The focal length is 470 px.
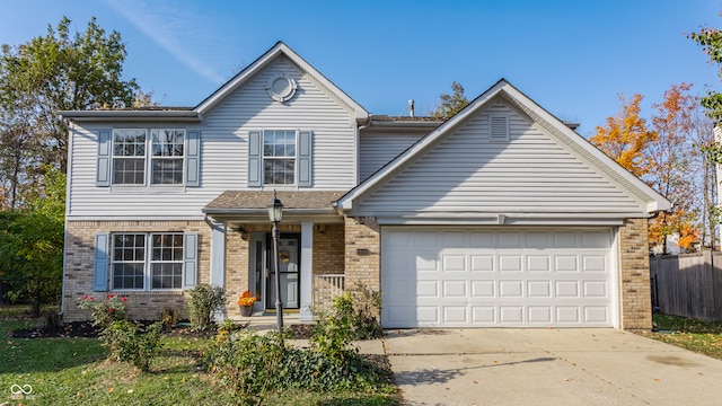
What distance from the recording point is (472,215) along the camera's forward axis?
10648mm

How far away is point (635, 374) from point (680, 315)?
28.6 feet

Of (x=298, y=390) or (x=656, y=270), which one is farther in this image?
(x=656, y=270)

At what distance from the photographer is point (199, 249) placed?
1280 cm

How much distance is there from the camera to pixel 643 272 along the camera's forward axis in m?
10.5

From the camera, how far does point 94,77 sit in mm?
25469

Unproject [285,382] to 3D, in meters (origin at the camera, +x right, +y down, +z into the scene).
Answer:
(-1.01, 2.43, 6.32)

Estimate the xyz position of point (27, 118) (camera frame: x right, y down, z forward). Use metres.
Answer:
(-17.84, -4.50, 25.05)

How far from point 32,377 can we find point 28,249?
839 cm

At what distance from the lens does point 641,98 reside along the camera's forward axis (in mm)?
20031

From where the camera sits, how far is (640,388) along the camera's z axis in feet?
20.5

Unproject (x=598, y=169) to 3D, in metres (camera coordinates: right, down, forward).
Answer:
(5.47, -0.77, 10.78)

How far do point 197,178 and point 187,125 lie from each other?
5.11ft

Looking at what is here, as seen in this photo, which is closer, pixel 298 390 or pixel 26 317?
pixel 298 390

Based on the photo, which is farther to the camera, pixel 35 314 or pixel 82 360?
pixel 35 314

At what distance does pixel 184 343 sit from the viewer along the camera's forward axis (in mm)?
9320

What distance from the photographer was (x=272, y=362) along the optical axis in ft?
19.0

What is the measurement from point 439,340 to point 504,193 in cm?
372

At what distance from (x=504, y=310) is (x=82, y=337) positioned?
9.28 metres

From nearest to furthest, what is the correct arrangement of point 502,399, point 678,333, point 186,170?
point 502,399, point 678,333, point 186,170

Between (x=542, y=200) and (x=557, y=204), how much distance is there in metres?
0.37

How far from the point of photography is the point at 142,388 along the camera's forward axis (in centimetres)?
632

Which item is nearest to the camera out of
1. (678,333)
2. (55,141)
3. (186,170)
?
(678,333)
